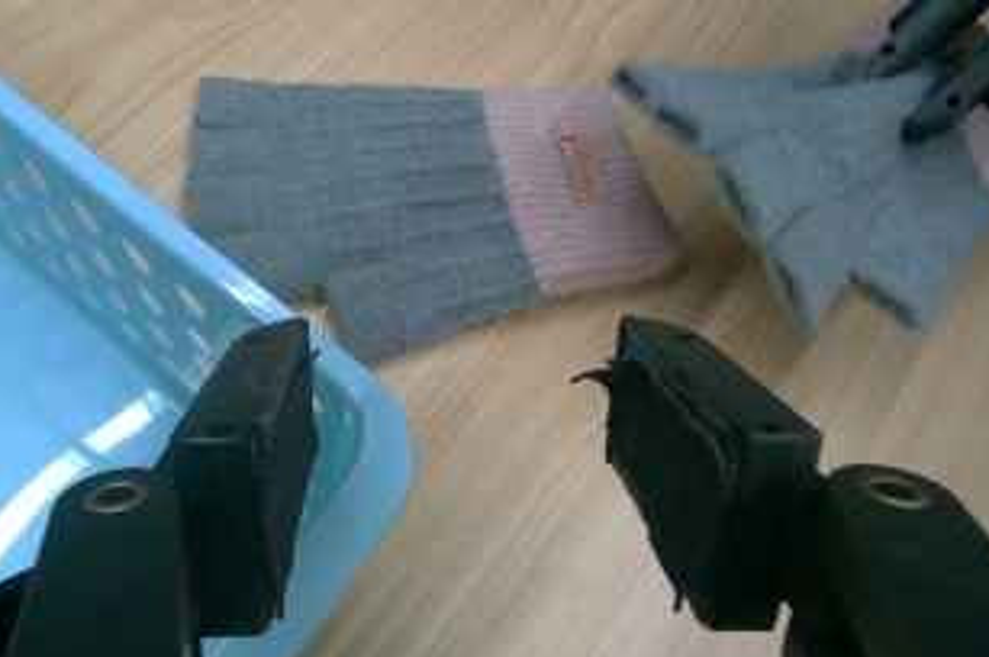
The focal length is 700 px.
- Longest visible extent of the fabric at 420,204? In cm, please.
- Roughly 15.9 cm.
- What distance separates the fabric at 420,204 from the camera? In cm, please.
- 22.6 cm or so.
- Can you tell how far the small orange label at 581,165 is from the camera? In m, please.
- Approximately 0.236 m.
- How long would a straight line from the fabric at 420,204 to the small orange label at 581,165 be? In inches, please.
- Roughly 2.3 in.
